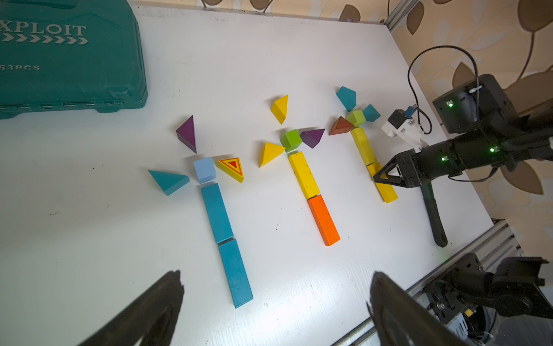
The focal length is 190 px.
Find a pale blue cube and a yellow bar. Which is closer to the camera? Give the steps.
Pale blue cube: at (204, 169), depth ≈ 31.8 cm
Yellow bar: at (303, 174), depth ≈ 39.2 cm
Compare the depths: 31.8 < 39.2
Closer: pale blue cube
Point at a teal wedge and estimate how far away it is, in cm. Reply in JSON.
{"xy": [169, 181], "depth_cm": 29.7}
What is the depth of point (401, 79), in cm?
62.7
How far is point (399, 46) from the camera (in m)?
0.74
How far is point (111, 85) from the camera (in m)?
0.29
